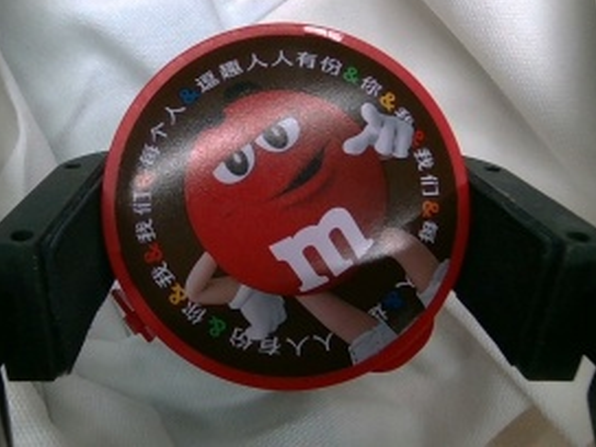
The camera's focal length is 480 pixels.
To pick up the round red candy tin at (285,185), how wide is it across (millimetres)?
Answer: That'd be about 60 millimetres.
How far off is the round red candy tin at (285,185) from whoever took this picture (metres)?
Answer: Close to 0.076 metres.
